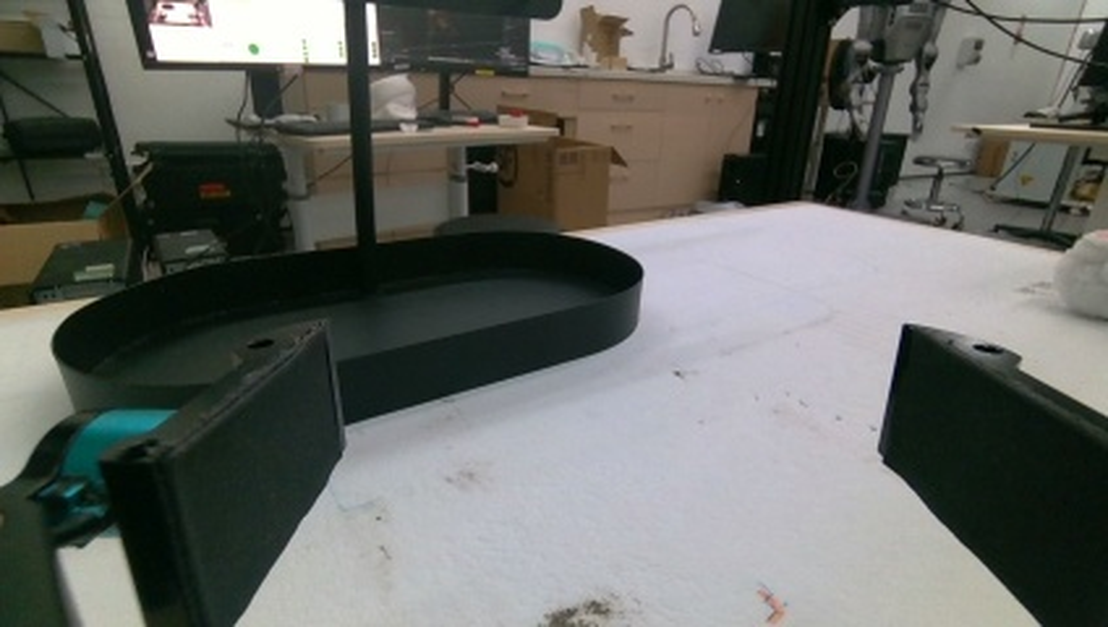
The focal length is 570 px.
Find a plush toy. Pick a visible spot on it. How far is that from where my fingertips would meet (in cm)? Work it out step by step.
Where the fingertips would meet: pixel (602, 351), depth ≈ 11.4 cm
Plush toy: pixel (1083, 265), depth ≈ 38.3 cm
Ahead = object depth − fingertip depth = 38.3 − 11.4 = 26.9 cm
Right of the fingertips ≈ 35.0 cm
Down from the fingertips ≈ -4.0 cm
Straight-line distance = √(ahead² + right² + down²) = √(26.9² + 35.0² + (-4.0)²) = 44.3 cm
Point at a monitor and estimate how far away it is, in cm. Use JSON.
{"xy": [764, 32], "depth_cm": 282.7}
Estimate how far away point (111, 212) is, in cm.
205.4
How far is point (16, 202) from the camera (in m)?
2.277
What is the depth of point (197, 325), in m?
0.320
